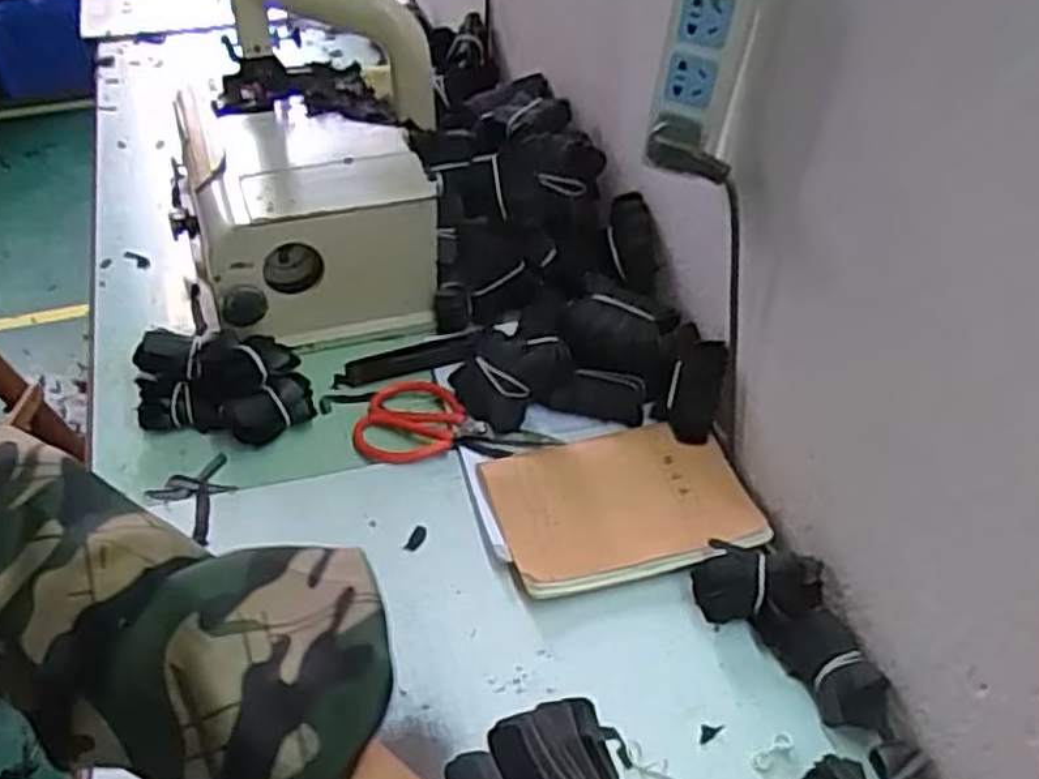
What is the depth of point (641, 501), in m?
0.696
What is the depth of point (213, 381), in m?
0.767
